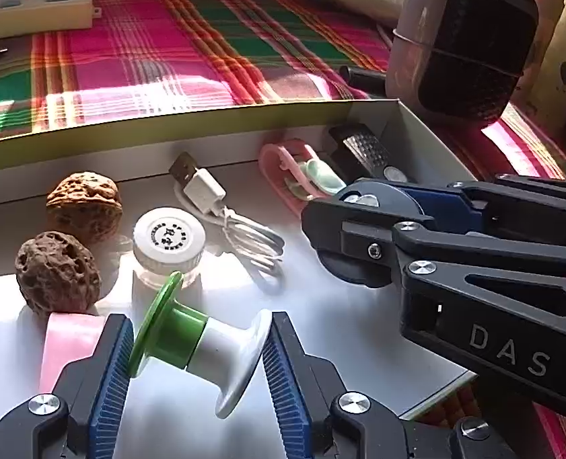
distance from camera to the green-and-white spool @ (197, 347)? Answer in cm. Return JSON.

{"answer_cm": 10.6}

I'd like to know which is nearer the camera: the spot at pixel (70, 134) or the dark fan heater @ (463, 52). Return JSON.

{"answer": "spot at pixel (70, 134)"}

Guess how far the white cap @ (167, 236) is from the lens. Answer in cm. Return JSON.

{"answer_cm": 14.7}

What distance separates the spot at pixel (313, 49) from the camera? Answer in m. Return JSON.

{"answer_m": 0.356}

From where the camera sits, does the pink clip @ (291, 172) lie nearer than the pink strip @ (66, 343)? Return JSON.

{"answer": false}

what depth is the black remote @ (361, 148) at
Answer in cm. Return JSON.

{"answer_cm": 21.2}

